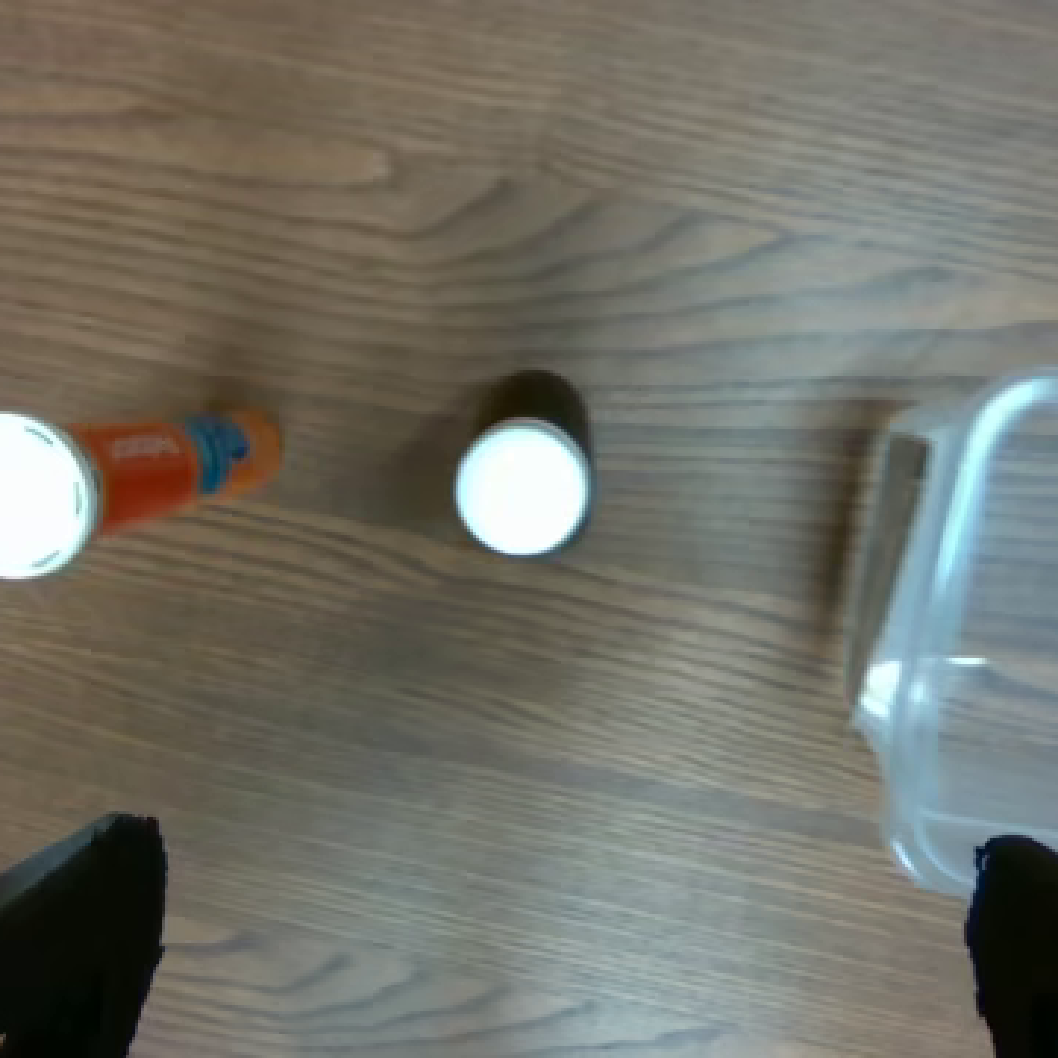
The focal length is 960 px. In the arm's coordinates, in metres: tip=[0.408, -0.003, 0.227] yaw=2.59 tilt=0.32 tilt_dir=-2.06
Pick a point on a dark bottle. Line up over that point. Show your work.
Dark bottle: pixel (521, 483)
Spot straight below the gripper: (576, 537)
Offset right in the image ≈ -0.011 m
Offset up in the image ≈ 0.027 m
Image right, in the arm's axes = (cos(yaw), sin(yaw)) = (cos(2.59), sin(2.59)) = (-0.852, 0.524)
Image up, in the arm's axes = (-sin(yaw), cos(yaw)) = (-0.524, -0.852)
Move = offset right × image right + offset up × image up = -0.011 × (-0.852, 0.524) + 0.027 × (-0.524, -0.852) = (-0.005, -0.029) m
New position = tip + move = (0.408, -0.003) + (-0.005, -0.029) = (0.403, -0.032) m
Length of the move = √((-0.005)² + (-0.029)²) = 0.029 m
Already lined up (within 0.02 m)? 0.029 ≥ 0.02, so no
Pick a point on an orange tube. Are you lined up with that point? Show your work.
Orange tube: pixel (63, 483)
Spot straight below the gripper: (576, 537)
Offset right in the image ≈ -0.103 m
Offset up in the image ≈ 0.028 m
Image right, in the arm's axes = (cos(yaw), sin(yaw)) = (cos(2.59), sin(2.59)) = (-0.852, 0.524)
Image up, in the arm's axes = (-sin(yaw), cos(yaw)) = (-0.524, -0.852)
Move = offset right × image right + offset up × image up = -0.103 × (-0.852, 0.524) + 0.028 × (-0.524, -0.852) = (0.073, -0.078) m
New position = tip + move = (0.408, -0.003) + (0.073, -0.078) = (0.481, -0.081) m
Length of the move = √(0.073² + (-0.078)²) = 0.107 m
Lined up (within 0.02 m)? 0.107 ≥ 0.02, so no
